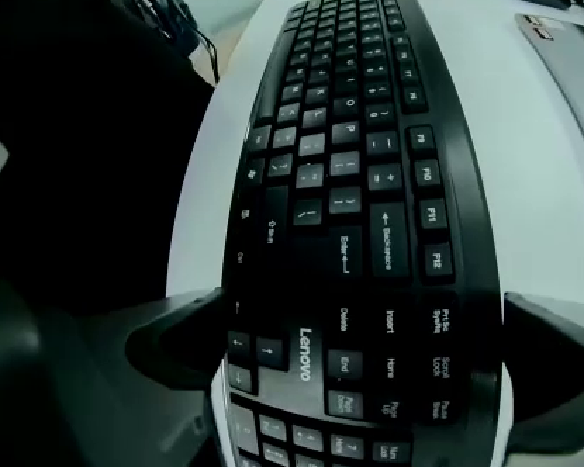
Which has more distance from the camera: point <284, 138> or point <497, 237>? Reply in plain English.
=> Depth comparison of point <497, 237> and point <284, 138>: the farther is point <284, 138>.
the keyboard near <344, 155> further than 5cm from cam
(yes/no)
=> Yes
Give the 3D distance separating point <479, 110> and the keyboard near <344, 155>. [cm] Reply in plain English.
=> The straight-line distance between point <479, 110> and the keyboard near <344, 155> is 9.9cm.
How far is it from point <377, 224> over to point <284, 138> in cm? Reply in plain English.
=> The distance separating point <377, 224> and point <284, 138> is roughly 7.6cm.
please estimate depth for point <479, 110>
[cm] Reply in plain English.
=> Point <479, 110> has a depth from the camera of 8.5cm.
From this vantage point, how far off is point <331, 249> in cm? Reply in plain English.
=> Along the camera's viewing axis, point <331, 249> is 10.6cm out.
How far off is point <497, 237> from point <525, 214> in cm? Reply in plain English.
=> The distance separating point <525, 214> and point <497, 237> is roughly 2.3cm.
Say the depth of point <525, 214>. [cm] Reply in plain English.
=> Seen from the camera, point <525, 214> lies at a depth of 7.0cm.
